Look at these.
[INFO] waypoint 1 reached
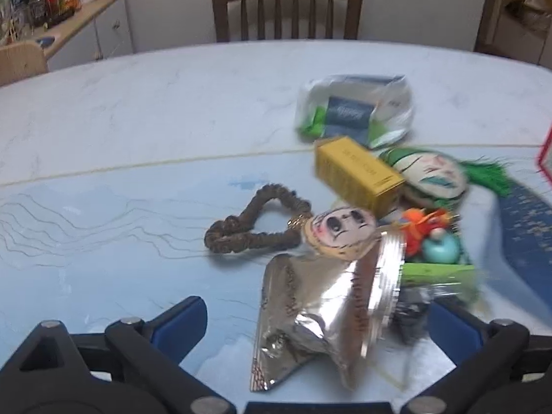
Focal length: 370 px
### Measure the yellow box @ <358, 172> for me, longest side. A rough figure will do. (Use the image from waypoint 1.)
I make the yellow box @ <358, 172> about 3 inches.

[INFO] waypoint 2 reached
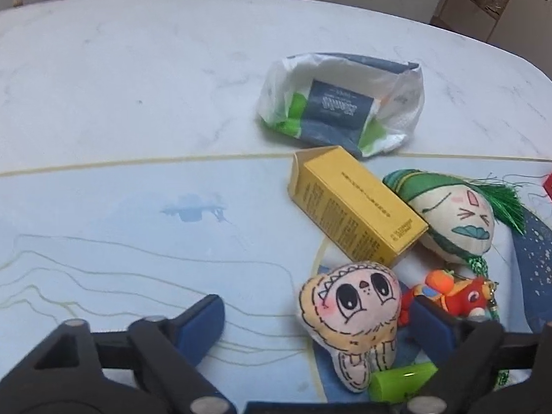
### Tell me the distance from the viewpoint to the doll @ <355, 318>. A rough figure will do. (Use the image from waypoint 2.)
Depth: 6 inches.

